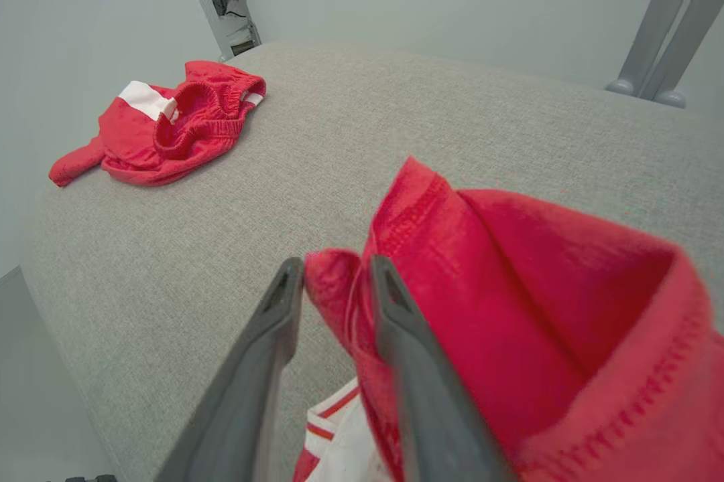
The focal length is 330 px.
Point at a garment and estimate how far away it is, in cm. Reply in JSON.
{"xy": [167, 128], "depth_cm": 34.5}
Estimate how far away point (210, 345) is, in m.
0.225
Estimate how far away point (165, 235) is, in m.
0.298
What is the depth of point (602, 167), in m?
0.232
